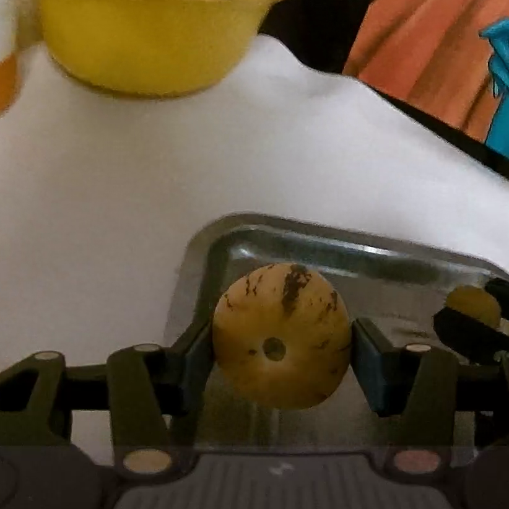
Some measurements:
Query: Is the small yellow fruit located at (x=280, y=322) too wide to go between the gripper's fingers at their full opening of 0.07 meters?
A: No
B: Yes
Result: A
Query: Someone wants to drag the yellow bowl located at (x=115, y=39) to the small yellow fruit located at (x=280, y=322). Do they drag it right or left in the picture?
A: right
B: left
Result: A
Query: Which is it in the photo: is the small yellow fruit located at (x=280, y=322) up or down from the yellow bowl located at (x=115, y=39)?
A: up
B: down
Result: B
